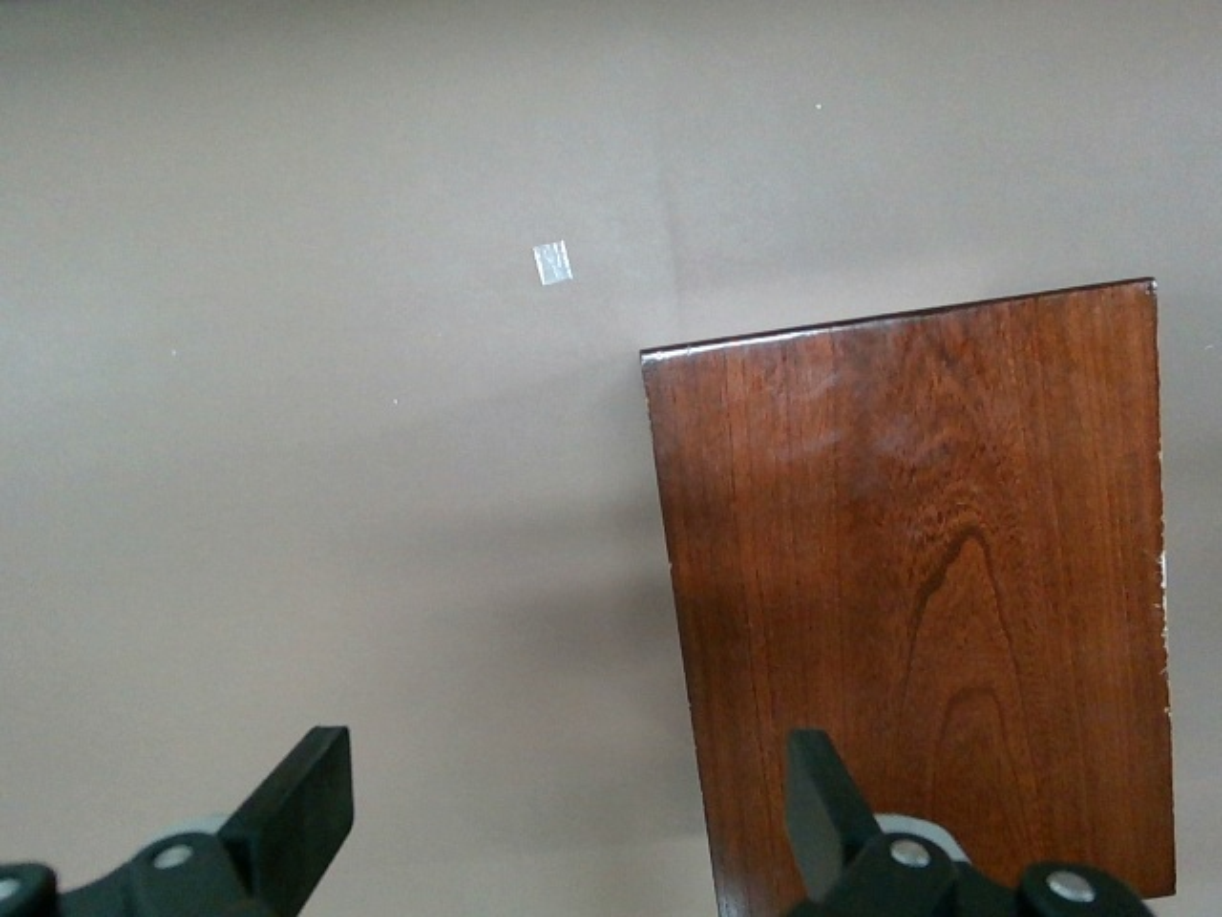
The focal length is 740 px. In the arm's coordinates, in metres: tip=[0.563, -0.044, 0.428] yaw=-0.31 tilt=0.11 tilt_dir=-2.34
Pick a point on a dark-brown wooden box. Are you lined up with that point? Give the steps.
Dark-brown wooden box: at (915, 575)
Spot straight below the gripper: (629, 445)
Error right in the image ≈ 0.155 m
Error up in the image ≈ -0.039 m
Image right, in the arm's axes = (cos(yaw), sin(yaw)) = (cos(-0.31), sin(-0.31)) = (0.952, -0.305)
Image up, in the arm's axes = (-sin(yaw), cos(yaw)) = (0.305, 0.952)
Move = error right × image right + error up × image up = 0.155 × (0.952, -0.305) + (-0.039) × (0.305, 0.952) = (0.136, -0.084) m
Goal = tip + move = (0.563, -0.044) + (0.136, -0.084) = (0.699, -0.128) m
Distance to move = √(0.136² + (-0.084)²) = 0.160 m
Lined up (within 0.02 m)? 0.160 ≥ 0.02, so no
